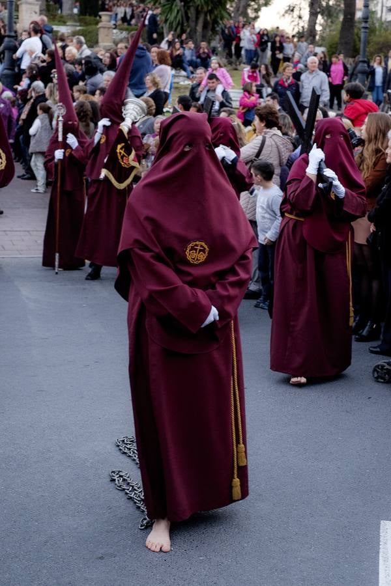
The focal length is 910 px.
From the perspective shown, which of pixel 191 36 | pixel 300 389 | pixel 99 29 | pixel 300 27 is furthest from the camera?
pixel 300 27

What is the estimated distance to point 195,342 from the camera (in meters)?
4.41

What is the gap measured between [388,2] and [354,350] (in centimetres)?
5312

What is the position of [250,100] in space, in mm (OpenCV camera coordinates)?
(1023, -3578, 16984)

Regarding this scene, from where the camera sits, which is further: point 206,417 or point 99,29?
point 99,29

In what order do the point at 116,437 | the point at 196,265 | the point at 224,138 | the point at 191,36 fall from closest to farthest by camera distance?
the point at 196,265 < the point at 116,437 < the point at 224,138 < the point at 191,36

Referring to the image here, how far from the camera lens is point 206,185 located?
14.2ft

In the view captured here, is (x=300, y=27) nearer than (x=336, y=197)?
No

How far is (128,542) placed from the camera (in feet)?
15.0

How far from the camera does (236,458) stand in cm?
465

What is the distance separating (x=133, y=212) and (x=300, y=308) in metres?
3.09

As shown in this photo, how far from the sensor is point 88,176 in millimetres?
10875

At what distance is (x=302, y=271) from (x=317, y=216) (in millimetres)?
450

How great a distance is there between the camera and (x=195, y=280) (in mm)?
4398

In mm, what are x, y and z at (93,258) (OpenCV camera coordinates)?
(-1216, -408, 10898)

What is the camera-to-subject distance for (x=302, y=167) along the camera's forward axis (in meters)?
7.09

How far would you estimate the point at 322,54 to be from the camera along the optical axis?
86.6ft

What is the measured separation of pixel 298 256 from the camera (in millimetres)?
7215

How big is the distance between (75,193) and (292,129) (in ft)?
9.28

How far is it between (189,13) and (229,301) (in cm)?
2984

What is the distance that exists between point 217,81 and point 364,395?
10.1 metres

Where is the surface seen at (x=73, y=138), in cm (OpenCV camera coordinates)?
(-150, -191, 1130)

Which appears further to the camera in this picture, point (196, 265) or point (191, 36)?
point (191, 36)
